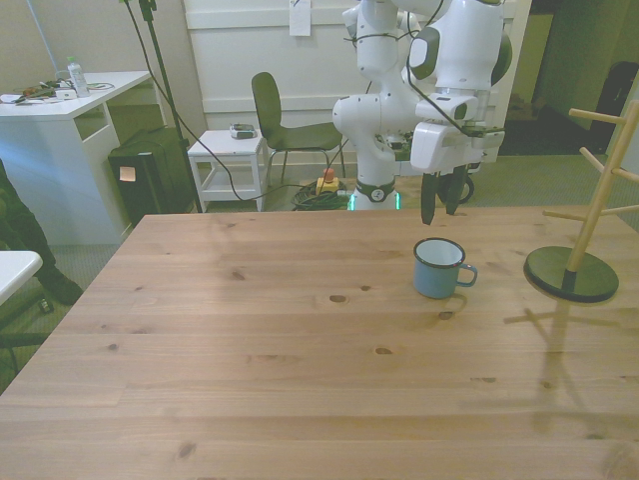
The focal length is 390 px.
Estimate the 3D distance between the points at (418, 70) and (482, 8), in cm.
13.2
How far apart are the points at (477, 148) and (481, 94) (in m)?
0.125
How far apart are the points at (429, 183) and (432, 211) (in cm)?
5.2
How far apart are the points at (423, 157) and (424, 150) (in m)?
0.011
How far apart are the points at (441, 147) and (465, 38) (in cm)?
15.7
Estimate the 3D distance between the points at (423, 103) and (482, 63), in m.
0.099
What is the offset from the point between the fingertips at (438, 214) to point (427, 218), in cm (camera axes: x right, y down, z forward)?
-3.0, 0.9, -3.6
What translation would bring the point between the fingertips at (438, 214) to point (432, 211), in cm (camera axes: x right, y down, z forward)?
-2.4, -0.2, -4.5
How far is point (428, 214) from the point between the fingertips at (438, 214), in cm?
5.1
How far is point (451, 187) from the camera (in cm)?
73.1
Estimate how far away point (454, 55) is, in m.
0.589
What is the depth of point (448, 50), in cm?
59.5
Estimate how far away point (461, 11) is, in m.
0.571
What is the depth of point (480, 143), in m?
0.708
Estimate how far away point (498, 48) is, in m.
0.585
